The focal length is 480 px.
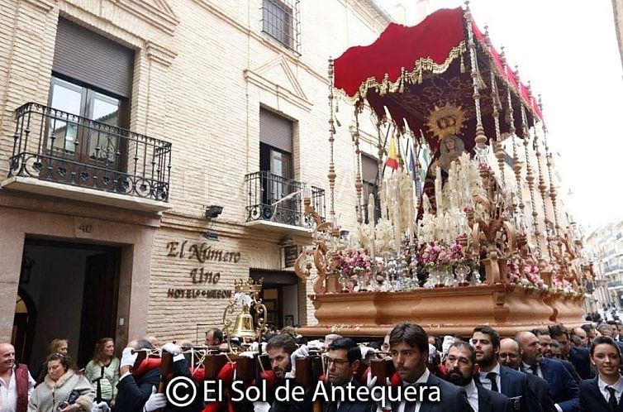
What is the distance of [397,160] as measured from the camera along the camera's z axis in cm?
906

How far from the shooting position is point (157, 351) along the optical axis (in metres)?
3.41

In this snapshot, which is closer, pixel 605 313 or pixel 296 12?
pixel 296 12

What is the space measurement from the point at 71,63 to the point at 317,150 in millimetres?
5724

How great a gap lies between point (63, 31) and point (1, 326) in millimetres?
4319

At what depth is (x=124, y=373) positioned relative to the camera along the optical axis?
10.4 feet

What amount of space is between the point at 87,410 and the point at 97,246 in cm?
435

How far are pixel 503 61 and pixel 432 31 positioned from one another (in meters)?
1.33

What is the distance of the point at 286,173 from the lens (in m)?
10.9

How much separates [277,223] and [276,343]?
6.64m

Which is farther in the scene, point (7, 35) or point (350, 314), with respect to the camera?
point (7, 35)

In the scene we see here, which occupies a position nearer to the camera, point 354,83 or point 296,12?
point 354,83

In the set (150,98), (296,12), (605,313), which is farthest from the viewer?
(605,313)

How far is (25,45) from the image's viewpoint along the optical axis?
6.68 meters

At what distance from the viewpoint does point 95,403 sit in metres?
3.93

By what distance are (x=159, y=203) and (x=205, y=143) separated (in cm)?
200

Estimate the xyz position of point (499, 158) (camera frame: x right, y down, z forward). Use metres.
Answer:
(2.04, -0.52, 5.23)

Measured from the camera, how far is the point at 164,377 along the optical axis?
276 centimetres

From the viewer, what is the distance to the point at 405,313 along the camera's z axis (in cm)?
528

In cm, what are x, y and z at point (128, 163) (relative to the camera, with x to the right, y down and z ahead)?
(-288, -67, 759)

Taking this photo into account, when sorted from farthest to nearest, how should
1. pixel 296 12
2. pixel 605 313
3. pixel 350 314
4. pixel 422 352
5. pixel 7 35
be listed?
pixel 605 313, pixel 296 12, pixel 7 35, pixel 350 314, pixel 422 352

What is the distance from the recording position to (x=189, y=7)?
9.20 meters

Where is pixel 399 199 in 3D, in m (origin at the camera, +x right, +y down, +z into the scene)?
(1.21, -0.09, 6.63)
